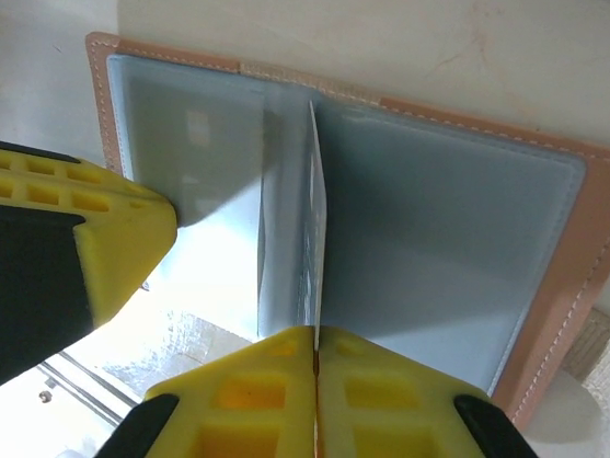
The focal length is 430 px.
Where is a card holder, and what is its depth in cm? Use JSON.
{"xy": [472, 236], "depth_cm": 10.7}
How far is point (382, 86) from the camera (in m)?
0.106
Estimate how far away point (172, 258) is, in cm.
16.4
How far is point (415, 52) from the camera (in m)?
0.099
